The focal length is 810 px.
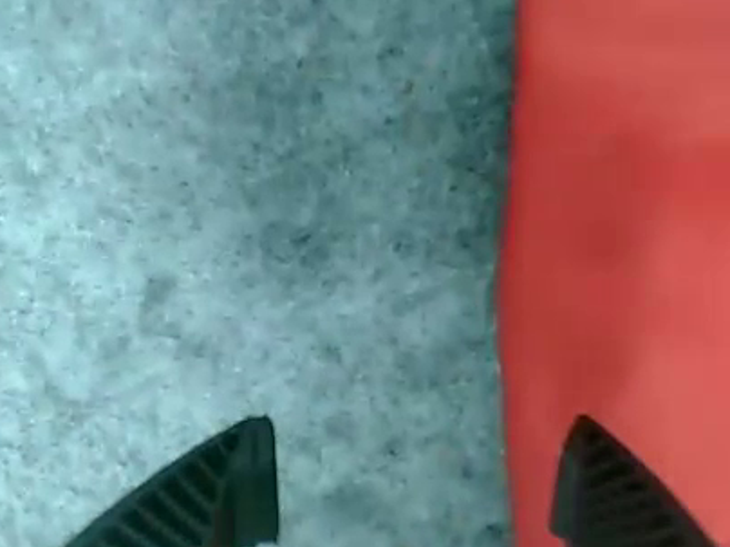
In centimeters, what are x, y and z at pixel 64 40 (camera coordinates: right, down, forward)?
(-4.9, -3.8, 13.2)

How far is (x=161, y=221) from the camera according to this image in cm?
14.2

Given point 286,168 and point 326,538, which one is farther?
point 326,538

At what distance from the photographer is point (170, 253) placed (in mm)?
144

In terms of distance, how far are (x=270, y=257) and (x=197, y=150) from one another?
22 millimetres

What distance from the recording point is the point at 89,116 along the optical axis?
5.34 inches

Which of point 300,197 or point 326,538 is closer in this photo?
point 300,197

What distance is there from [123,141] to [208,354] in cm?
4.1

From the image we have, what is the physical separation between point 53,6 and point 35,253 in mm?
42

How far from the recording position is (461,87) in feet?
0.46

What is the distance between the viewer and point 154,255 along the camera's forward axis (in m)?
0.14

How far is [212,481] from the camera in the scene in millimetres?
111

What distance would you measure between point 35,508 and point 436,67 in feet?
0.37

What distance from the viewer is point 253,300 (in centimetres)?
14.7

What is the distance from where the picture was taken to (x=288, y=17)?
0.13m

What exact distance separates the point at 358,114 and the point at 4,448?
0.09m

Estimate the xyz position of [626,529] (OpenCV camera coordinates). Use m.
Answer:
(0.032, 0.031, 0.100)

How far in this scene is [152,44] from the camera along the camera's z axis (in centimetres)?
13.3

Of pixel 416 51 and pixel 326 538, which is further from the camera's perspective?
pixel 326 538

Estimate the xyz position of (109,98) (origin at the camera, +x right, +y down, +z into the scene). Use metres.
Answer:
(-0.042, -0.029, 0.135)
